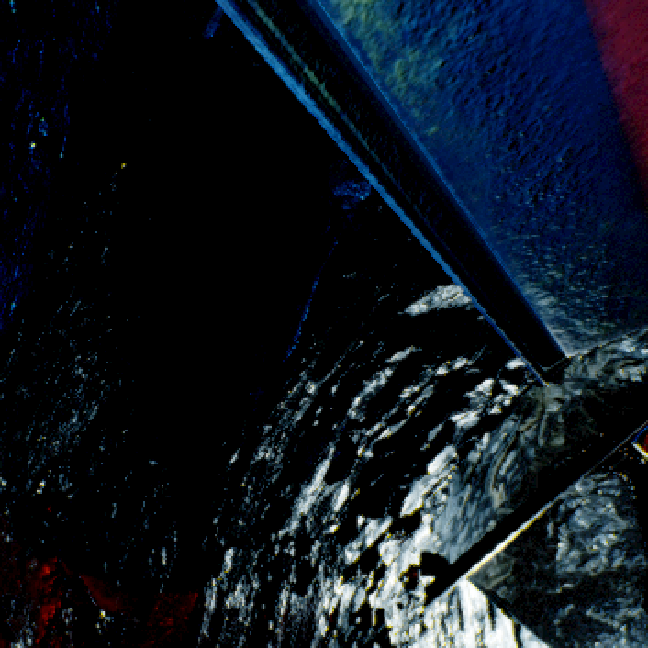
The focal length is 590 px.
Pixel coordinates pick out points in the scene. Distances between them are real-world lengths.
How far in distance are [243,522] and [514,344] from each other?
181 cm

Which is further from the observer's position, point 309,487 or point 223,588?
point 309,487

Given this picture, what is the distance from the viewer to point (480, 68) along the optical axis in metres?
1.07

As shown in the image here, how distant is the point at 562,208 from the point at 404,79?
533 millimetres

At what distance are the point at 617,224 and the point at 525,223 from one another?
23cm

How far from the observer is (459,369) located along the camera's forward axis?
408 centimetres

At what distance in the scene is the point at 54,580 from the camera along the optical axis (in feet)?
6.52

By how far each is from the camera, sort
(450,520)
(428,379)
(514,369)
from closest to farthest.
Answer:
(428,379) < (514,369) < (450,520)

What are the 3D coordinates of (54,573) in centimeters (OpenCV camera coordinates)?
(-101, 94, 200)

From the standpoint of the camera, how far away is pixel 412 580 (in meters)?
5.68

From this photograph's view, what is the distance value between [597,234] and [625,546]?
46.5 ft

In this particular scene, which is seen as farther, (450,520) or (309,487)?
(450,520)

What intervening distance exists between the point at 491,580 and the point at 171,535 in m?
12.9

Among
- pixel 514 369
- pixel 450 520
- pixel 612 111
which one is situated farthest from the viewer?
pixel 450 520

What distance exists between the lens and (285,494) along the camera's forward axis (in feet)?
10.4

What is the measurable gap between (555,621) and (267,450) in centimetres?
1296

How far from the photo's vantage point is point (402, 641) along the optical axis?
22.7 feet

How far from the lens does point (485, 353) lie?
158 inches

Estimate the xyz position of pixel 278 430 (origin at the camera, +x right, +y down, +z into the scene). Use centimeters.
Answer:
(-25, 57, 302)

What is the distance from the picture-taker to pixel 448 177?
125 cm

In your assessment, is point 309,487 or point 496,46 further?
point 309,487

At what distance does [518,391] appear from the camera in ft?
15.6

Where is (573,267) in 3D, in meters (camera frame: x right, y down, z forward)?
(0.60, -0.13, 1.58)
